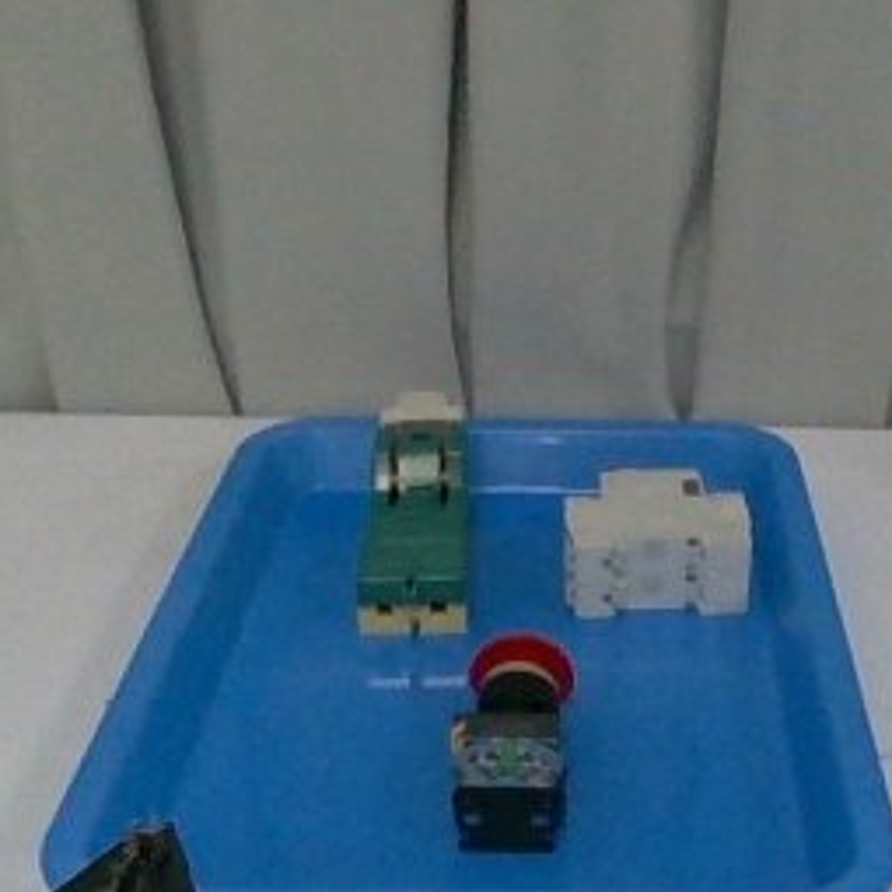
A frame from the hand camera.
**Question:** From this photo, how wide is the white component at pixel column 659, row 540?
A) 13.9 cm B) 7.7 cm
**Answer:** B

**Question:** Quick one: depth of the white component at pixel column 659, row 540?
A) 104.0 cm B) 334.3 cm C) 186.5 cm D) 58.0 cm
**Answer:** D

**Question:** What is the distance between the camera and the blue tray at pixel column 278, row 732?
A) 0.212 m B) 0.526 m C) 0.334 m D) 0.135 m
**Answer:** B

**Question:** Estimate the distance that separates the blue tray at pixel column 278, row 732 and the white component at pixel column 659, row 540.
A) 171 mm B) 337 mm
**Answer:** A

